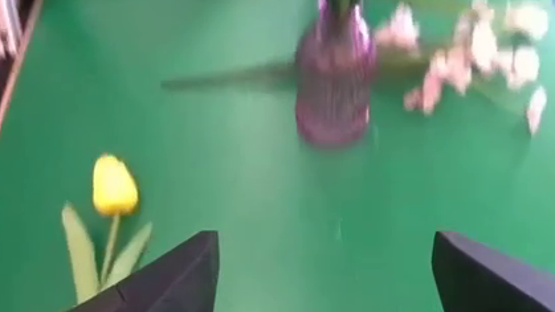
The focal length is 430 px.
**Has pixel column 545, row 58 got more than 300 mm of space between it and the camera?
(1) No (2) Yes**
(2) Yes

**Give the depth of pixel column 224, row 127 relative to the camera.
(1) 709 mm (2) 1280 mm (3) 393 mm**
(3) 393 mm

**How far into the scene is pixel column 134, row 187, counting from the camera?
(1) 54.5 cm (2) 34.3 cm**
(2) 34.3 cm

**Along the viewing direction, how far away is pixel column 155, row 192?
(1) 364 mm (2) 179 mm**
(1) 364 mm

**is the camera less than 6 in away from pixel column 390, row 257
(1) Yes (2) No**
(2) No

